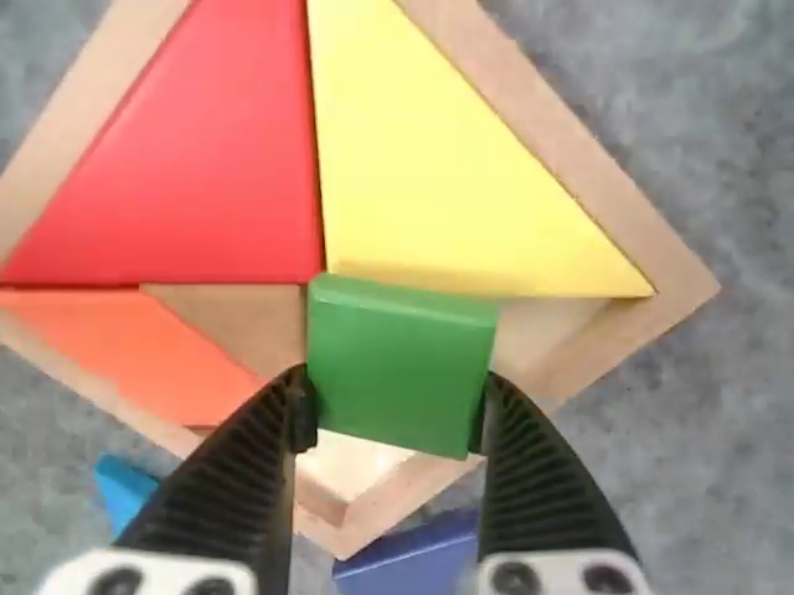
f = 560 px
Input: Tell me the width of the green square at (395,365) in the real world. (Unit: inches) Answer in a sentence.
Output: The span of the green square at (395,365) from edge to edge is 1.4 in.
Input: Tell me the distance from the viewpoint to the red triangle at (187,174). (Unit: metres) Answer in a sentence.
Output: Looking through the camera, the red triangle at (187,174) is about 0.111 m away.
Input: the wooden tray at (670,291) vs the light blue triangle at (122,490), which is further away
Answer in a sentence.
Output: Of the wooden tray at (670,291) and the light blue triangle at (122,490), the one with the larger depth is the light blue triangle.
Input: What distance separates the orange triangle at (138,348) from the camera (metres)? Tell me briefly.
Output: The depth of the orange triangle at (138,348) is 0.130 m.
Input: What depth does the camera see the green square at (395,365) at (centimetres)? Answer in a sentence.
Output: In camera coordinates, the green square at (395,365) has a depth of 11.4 cm.
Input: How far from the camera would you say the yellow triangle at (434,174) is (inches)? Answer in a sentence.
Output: The camera is separated from the yellow triangle at (434,174) by 4.4 in.
